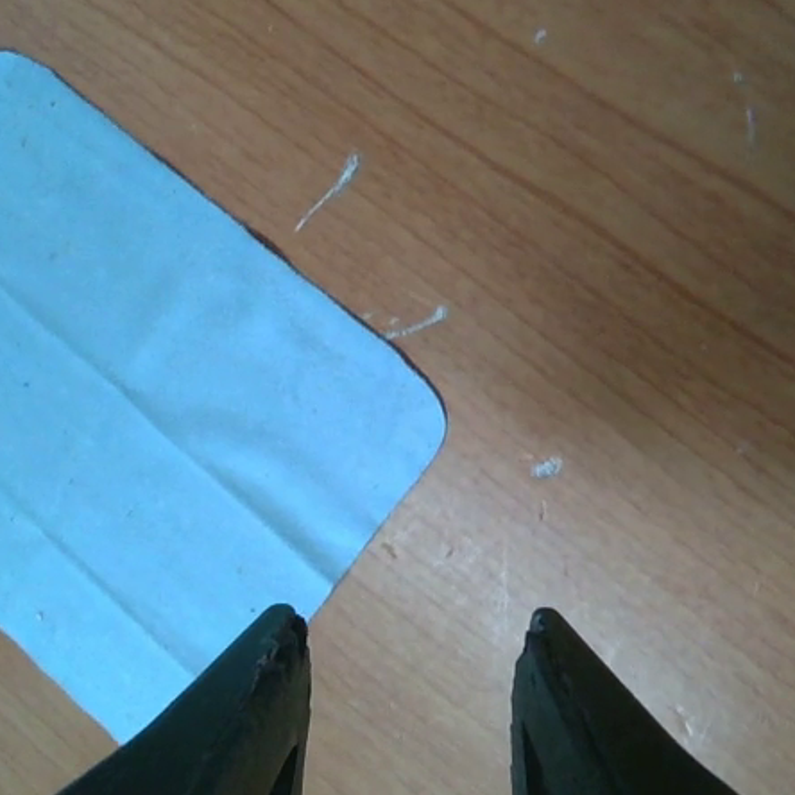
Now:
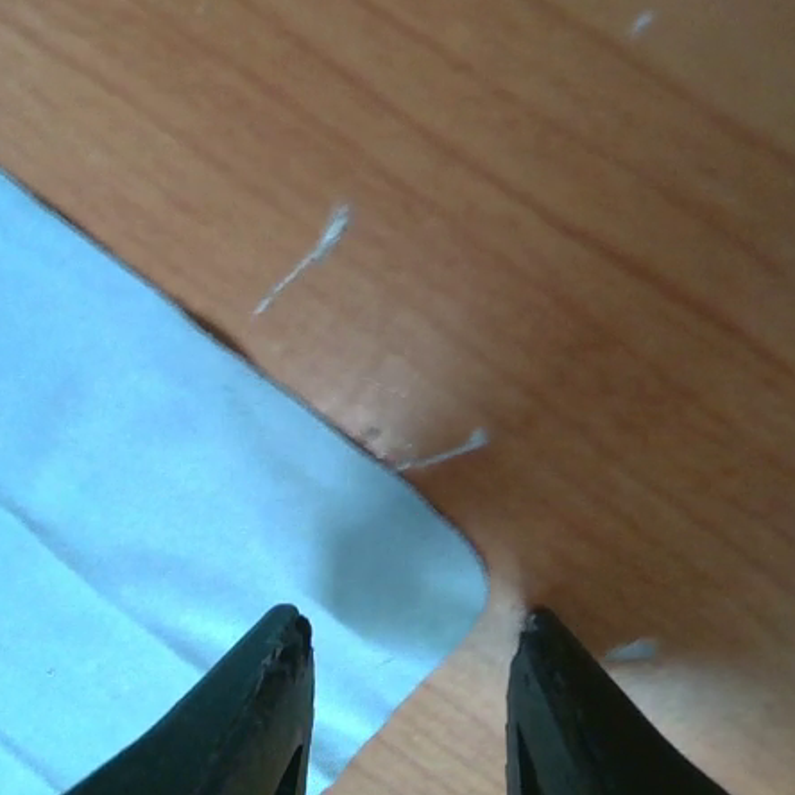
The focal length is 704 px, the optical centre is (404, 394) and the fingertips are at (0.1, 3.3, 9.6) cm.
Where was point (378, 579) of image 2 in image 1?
[371, 421]
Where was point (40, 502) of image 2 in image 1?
[135, 374]
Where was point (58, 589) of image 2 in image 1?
[142, 443]
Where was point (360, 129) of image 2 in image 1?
[367, 105]
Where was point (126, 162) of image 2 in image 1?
[215, 129]
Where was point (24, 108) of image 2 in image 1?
[150, 94]
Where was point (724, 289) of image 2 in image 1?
[593, 202]
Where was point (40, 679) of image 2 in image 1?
[122, 519]
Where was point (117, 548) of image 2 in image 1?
[188, 407]
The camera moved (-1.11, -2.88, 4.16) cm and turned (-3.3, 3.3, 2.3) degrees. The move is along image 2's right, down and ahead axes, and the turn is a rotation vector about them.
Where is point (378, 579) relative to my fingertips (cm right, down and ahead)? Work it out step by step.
Match in image 1: (371, 421)
Lens distortion: small
Without the rotation = (371, 421) rotated by (3.3, -3.3, -2.3) degrees = (331, 383)
Disparity in y = 383 - 579 = -196 px
Pixels from centre = 383 - 394 = -11 px
Depth = (focal length · move down - pixels from centre · move ahead) / disparity = (704 · (-2.88) - (-11) · 4.16) / (-196) = (-2027.52 - (-45.76)) / (-196) = -1981.76 / (-196) = 10.1 cm
Right of the camera = (x - centre x) · depth / focal length = (378 - 404) · 10.1 / 704 = -0.4 cm
Down from the camera = (y - centre y) · depth / focal length = (579 - 394) · 10.1 / 704 = 2.7 cm
Offset = (right, down, depth) - fingertips = (-0.4, 2.7, 10.1) - (0.1, 3.3, 9.6) = (-0.5, -0.6, 0.5) cm
Between the fingers? maybe
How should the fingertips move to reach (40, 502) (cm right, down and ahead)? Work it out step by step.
Match in image 1: (135, 374)
Lens distortion: small
Without the rotation = (135, 374) rotated by (3.3, -3.3, -2.3) degrees = (85, 344)
Disparity in y = 344 - 502 = -158 px
Pixels from centre = 344 - 394 = -50 px
Depth = (focal length · move down - pixels from centre · move ahead) / disparity = (704 · (-2.88) - (-50) · 4.16) / (-158) = (-2027.52 - (-208)) / (-158) = -1819.52 / (-158) = 11.5 cm
Right of the camera = (x - centre x) · depth / focal length = (40 - 404) · 11.5 / 704 = -5.9 cm
Down from the camera = (y - centre y) · depth / focal length = (502 - 394) · 11.5 / 704 = 1.8 cm
Offset = (right, down, depth) - fingertips = (-5.9, 1.8, 11.5) - (0.1, 3.3, 9.6) = (-6.0, -1.5, 1.9) cm
Between the fingers? no
